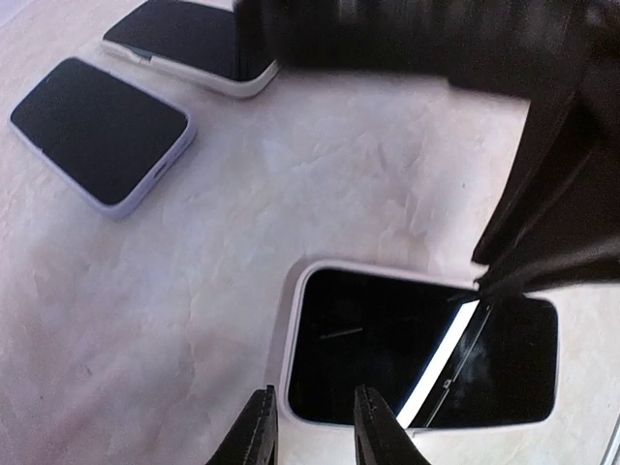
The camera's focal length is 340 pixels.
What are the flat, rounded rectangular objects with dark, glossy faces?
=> They look like smartphones.
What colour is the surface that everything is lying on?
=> The surface is a pale, whitish colour with a slight purple tint.
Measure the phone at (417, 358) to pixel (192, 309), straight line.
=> About 10.9 centimeters apart.
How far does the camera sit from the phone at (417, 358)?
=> Close to 15.0 centimeters.
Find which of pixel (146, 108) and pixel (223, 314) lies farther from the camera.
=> Pixel (146, 108) is deeper.
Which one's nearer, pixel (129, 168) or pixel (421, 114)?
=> It looks like pixel (129, 168) is nearer.
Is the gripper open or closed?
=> Open.
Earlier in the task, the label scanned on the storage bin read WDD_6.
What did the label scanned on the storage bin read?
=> The storage bin's label read WDD_6.
